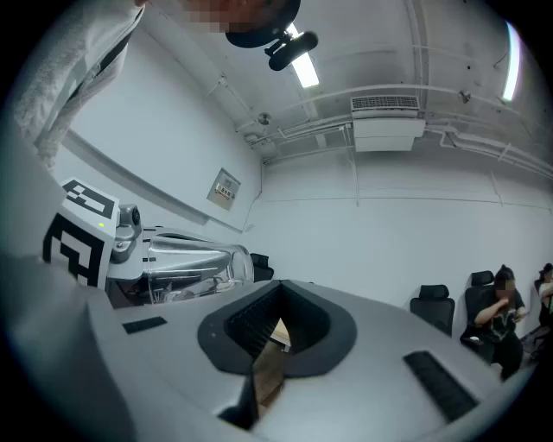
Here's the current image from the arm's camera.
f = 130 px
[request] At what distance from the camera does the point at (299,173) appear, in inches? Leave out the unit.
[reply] 88.9
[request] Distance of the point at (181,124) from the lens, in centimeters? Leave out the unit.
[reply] 126.2
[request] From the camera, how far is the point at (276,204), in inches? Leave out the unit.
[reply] 88.7
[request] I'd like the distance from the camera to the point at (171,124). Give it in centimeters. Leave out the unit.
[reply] 116.2
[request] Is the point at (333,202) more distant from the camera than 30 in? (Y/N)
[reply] Y
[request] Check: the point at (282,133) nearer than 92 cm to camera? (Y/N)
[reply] N
